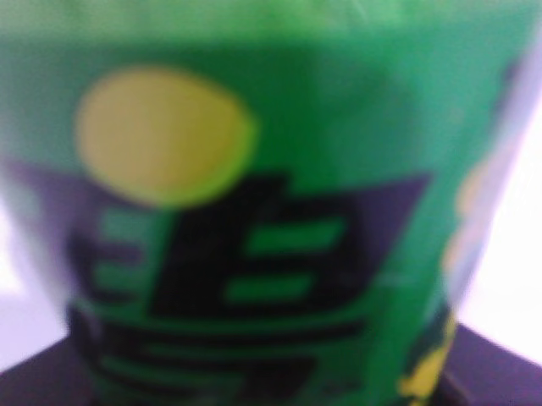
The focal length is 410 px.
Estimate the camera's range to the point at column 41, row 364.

The distance from the camera to the point at column 41, row 364 is 65 mm.

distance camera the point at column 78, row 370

The point at column 78, row 370 lies at roughly 63 mm from the camera.

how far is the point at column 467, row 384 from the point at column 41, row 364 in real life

Straight-line distance, the point at column 41, row 364 to the point at column 467, row 384: 63 mm.

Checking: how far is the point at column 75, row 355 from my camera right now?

In camera coordinates, the point at column 75, row 355 has a depth of 68 mm.

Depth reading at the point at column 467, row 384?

Measured from the camera, the point at column 467, row 384 is 58 mm away.

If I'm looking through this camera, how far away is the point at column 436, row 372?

The point at column 436, row 372 lies at roughly 62 mm from the camera.

